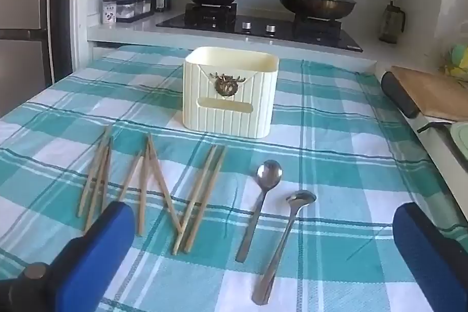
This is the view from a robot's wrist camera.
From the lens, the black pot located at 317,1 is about forty-three inches away.
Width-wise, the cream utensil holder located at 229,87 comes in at six inches.
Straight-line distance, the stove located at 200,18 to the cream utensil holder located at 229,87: thirty-one inches.
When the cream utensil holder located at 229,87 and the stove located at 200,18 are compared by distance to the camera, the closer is the cream utensil holder.
